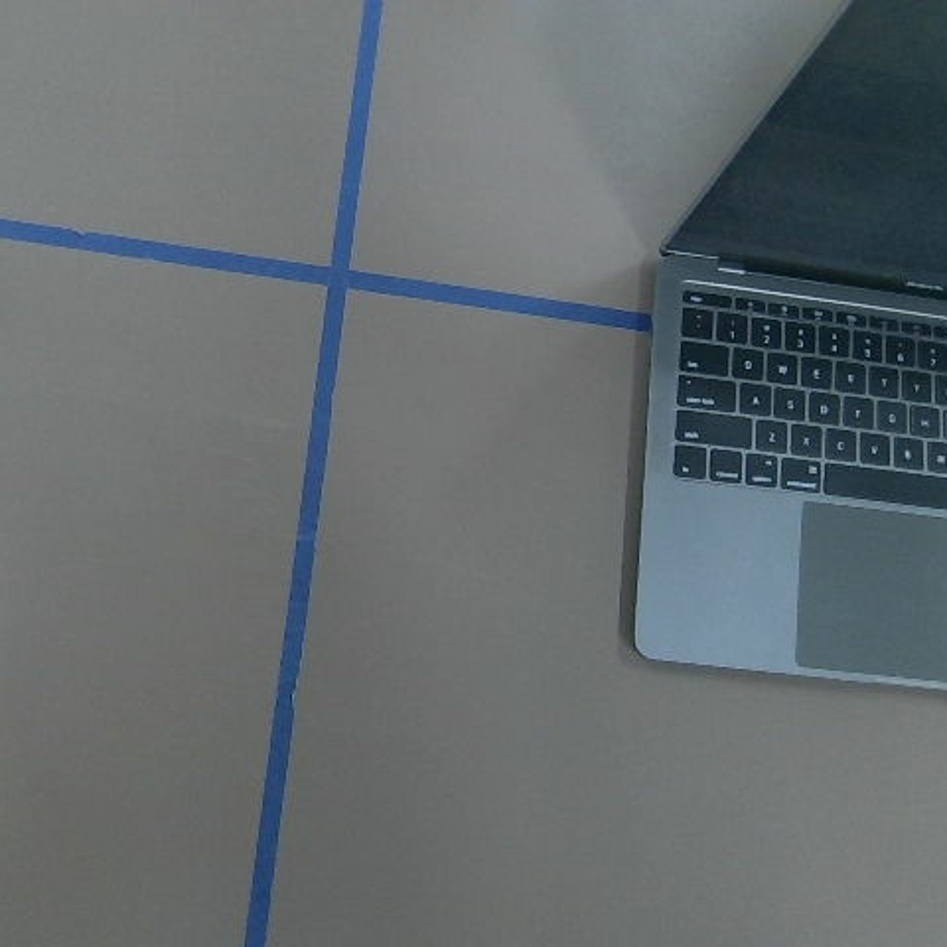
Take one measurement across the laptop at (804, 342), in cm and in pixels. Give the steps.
Physical size: about 29.1 cm
Edges: (804, 64), (804, 675)
Size in the image = 675 - 64 = 611 px
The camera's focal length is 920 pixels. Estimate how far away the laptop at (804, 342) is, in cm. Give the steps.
Depth = focal length * physical size / size in the image = 920 * 29.1 / 611 = 43.8 cm
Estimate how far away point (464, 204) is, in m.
0.492
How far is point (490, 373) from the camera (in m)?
0.481
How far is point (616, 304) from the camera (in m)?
0.492
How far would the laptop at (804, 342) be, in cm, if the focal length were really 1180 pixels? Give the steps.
Depth = focal length * physical size / size in the image = 1180 * 29.1 / 611 = 56.2 cm
